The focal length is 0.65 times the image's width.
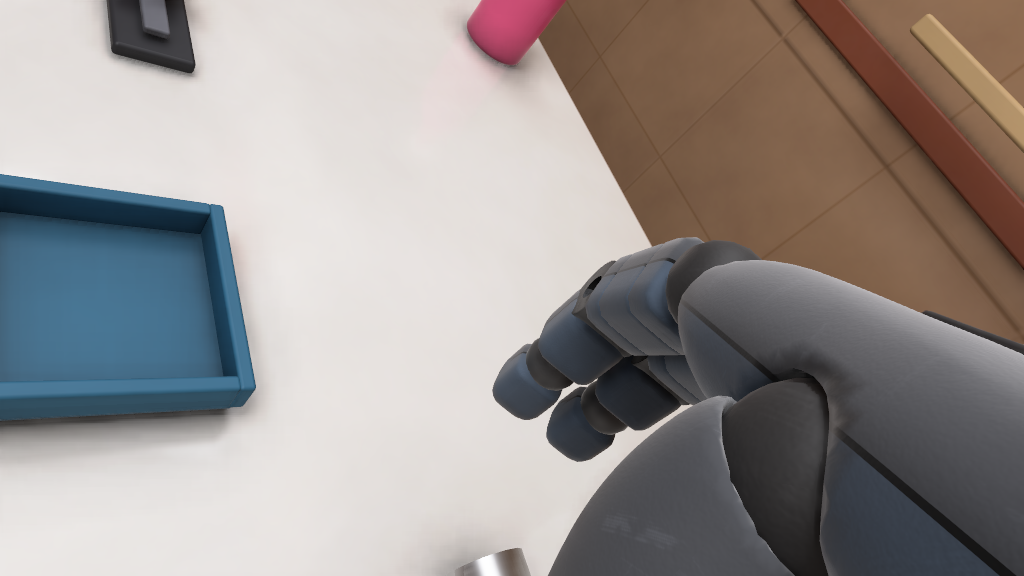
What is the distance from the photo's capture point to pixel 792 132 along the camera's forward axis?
1132 mm

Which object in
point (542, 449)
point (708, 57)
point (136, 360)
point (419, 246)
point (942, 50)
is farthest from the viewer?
point (708, 57)

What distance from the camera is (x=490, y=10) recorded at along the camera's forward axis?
28.99 inches

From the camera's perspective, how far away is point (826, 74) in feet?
3.593

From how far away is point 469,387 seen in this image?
17.57 inches

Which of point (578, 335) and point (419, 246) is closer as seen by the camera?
point (578, 335)

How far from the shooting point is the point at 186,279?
1.167 ft

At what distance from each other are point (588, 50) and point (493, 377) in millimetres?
1205

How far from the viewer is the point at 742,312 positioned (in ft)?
0.291

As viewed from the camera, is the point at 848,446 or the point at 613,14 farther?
the point at 613,14

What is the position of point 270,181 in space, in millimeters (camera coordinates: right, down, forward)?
(-162, -71, 448)

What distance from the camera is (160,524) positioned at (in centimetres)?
29.0

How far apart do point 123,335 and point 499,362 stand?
0.240 meters

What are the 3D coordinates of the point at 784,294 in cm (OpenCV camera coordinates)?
(3.5, 0.1, 8.6)

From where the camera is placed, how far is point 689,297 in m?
0.105

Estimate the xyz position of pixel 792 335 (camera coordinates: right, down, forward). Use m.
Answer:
(0.033, 0.006, 0.078)

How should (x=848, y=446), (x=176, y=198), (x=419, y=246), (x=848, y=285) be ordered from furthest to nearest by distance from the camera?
(x=419, y=246) → (x=176, y=198) → (x=848, y=285) → (x=848, y=446)

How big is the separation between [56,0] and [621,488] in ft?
1.672

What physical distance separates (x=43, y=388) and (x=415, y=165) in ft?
1.117

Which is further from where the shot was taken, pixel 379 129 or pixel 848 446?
pixel 379 129

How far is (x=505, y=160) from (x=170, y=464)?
0.427 m

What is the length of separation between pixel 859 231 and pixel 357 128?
32.85 inches

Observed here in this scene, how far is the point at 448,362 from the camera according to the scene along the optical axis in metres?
0.448
